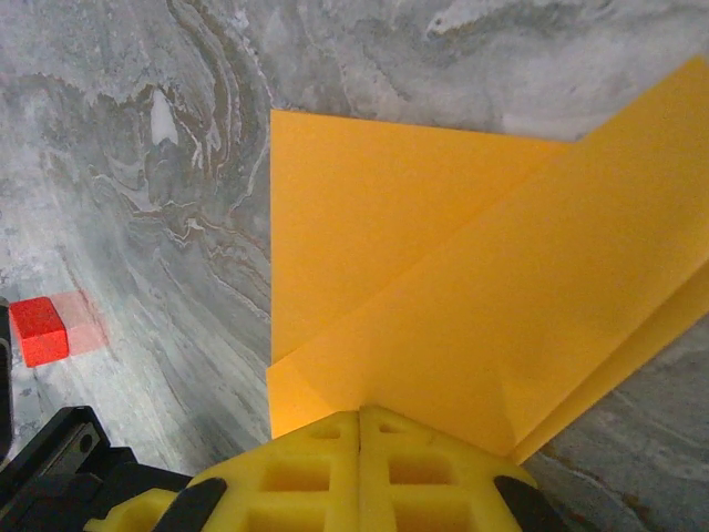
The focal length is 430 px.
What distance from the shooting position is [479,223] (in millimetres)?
65

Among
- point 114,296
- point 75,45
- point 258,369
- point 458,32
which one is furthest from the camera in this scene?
point 114,296

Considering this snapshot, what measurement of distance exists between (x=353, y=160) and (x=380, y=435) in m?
0.051

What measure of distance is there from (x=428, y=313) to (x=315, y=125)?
0.146 feet

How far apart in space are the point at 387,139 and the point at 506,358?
4.2cm

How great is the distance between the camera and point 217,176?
12.4 centimetres

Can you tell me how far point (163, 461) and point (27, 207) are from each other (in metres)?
0.299

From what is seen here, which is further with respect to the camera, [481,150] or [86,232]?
[86,232]

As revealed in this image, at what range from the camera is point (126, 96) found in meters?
0.163

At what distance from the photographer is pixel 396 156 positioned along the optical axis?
75 mm

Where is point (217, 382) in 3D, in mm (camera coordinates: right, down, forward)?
(-48, 41, 151)

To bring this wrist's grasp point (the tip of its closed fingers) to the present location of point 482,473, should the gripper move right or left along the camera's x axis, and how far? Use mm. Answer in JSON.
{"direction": "right", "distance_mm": 18}

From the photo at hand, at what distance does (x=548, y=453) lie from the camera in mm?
66

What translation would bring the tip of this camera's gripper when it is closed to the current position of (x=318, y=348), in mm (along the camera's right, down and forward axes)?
(-10, -17, 6)

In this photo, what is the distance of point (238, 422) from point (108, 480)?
1.58 inches

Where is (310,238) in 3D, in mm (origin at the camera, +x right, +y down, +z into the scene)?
(-10, -6, 96)

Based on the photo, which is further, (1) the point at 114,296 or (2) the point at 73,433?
(1) the point at 114,296

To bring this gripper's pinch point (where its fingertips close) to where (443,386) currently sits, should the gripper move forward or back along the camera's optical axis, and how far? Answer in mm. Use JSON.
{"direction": "back", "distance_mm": 18}

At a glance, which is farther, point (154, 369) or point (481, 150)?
point (154, 369)

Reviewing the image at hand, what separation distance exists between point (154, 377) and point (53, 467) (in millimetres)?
65

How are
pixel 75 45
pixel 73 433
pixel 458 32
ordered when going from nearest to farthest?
1. pixel 458 32
2. pixel 73 433
3. pixel 75 45

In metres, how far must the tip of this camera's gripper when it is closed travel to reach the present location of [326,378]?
0.014

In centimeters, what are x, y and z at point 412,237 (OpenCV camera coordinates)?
(1.0, -0.5, 7.5)

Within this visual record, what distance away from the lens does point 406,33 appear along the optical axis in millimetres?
70

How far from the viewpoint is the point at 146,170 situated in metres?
0.162

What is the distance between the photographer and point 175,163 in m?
0.142

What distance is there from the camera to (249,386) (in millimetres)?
133
